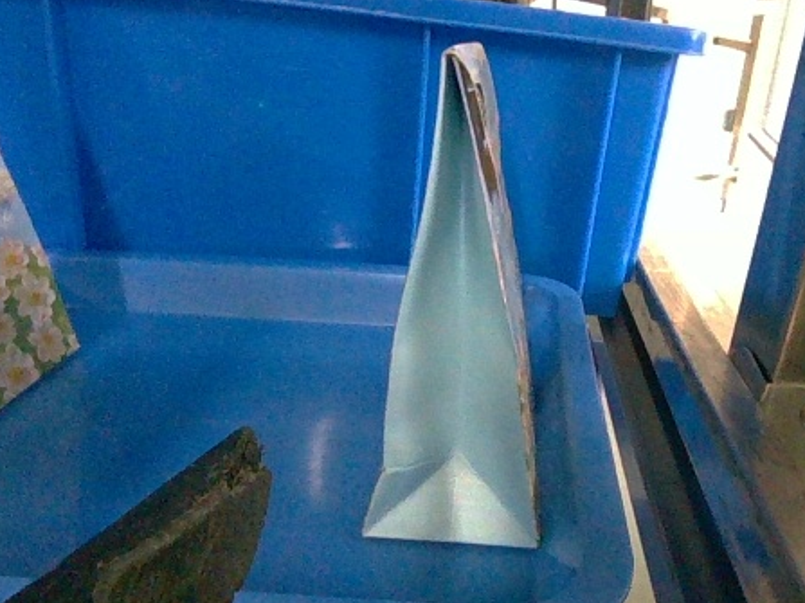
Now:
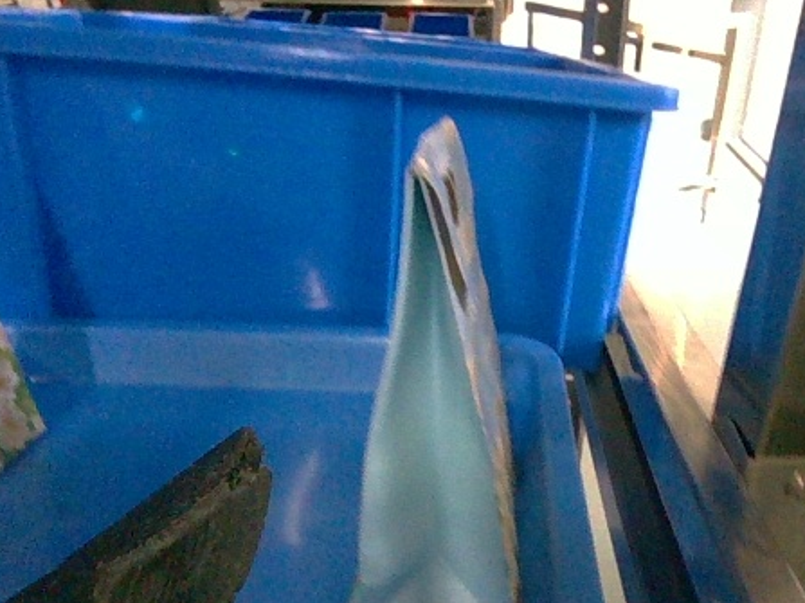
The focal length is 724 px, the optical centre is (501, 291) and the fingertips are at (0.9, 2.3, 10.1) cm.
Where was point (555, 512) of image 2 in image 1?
[573, 425]
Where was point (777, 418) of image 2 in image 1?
[793, 345]
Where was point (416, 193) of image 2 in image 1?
[449, 76]
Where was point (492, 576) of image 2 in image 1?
[512, 471]
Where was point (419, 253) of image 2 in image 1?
[450, 143]
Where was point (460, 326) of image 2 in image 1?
[489, 218]
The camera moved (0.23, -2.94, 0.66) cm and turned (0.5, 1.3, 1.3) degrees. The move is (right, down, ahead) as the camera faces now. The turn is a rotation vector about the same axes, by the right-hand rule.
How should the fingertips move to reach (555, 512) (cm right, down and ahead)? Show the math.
Same point in image 1: (573, 425)
Lens distortion: small
Corrected for the turn = (573, 425) rotated by (-0.5, -1.3, -1.3) degrees = (560, 430)
Parallax in y = 430 − 512 = -82 px
Pixels from centre = 430 − 291 = 139 px
Depth = (focal length × move down − pixels from centre × move ahead) ÷ parallax = (724 × (-2.94) − 139 × 0.66) ÷ (-82) = (-2128.56 − 91.74) ÷ (-82) = -2220.3 ÷ (-82) = 27.1 cm
Right of the camera = (x − centre x) × depth ÷ focal length = (555 − 501) × 27.1 ÷ 724 = 2.0 cm
Down from the camera = (y − centre y) × depth ÷ focal length = (512 − 291) × 27.1 ÷ 724 = 8.3 cm
Offset = (right, down, depth) − fingertips = (2.0, 8.3, 27.1) − (0.9, 2.3, 10.1) = (1.1, 6.0, 17.0) cm
Would closing now pinch that exact spot? no
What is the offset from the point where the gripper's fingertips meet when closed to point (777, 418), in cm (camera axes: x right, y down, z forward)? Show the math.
Same point in image 1: (793, 345)
Lens distortion: small
Corrected for the turn = (793, 345) rotated by (-0.5, -1.3, -1.3) degrees = (775, 344)
Parallax in y = 344 − 418 = -74 px
Pixels from centre = 344 − 291 = 53 px
Depth = (focal length × move down − pixels from centre × move ahead) ÷ parallax = (724 × (-2.94) − 53 × 0.66) ÷ (-74) = (-2128.56 − 34.98) ÷ (-74) = -2163.54 ÷ (-74) = 29.2 cm
Right of the camera = (x − centre x) × depth ÷ focal length = (777 − 501) × 29.2 ÷ 724 = 11.1 cm
Down from the camera = (y − centre y) × depth ÷ focal length = (418 − 291) × 29.2 ÷ 724 = 5.1 cm
Offset = (right, down, depth) − fingertips = (11.1, 5.1, 29.2) − (0.9, 2.3, 10.1) = (10.2, 2.8, 19.1) cm
Would closing now pinch that exact spot? no
